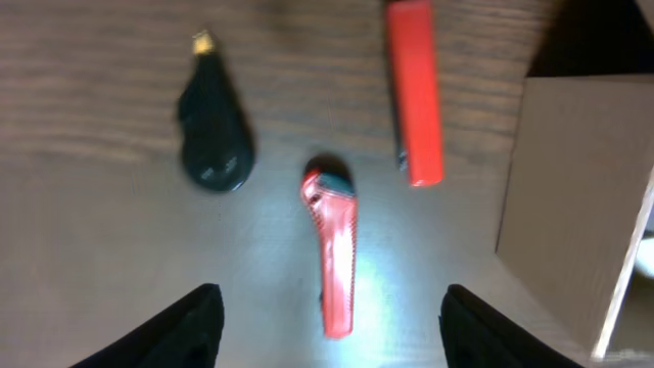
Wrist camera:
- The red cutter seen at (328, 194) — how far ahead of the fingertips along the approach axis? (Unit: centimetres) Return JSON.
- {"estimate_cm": 12.5}
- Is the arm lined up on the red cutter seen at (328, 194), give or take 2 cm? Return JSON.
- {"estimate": false}
